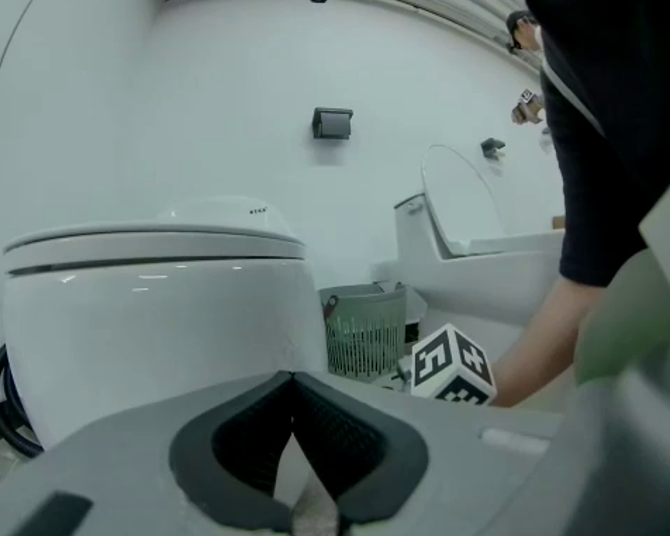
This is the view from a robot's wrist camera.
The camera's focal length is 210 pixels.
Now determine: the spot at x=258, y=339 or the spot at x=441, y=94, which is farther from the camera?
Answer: The spot at x=441, y=94.
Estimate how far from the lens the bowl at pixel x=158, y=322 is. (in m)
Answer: 0.092 metres.
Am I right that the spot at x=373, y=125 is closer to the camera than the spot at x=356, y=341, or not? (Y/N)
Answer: N.
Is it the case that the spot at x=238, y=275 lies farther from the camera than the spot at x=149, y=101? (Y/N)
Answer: N.
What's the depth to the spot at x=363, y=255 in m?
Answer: 0.965 metres.
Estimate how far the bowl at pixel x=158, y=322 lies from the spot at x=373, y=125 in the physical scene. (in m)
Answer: 1.216 metres.
